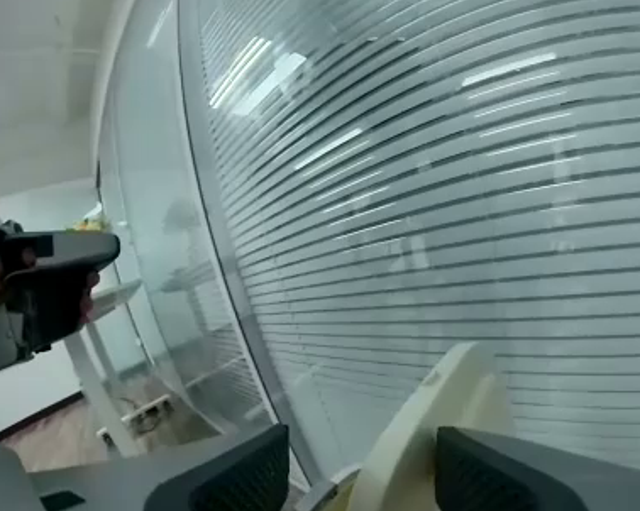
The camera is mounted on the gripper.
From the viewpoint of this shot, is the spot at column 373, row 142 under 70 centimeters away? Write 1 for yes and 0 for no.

1

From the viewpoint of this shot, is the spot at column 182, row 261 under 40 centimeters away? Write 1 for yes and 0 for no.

0

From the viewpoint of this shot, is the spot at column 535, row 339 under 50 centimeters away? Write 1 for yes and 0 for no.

1

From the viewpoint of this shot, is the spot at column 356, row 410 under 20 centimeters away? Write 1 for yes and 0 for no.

0

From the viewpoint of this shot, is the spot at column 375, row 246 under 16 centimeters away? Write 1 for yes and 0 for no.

0

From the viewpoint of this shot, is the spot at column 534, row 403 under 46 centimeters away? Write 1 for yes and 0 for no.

1

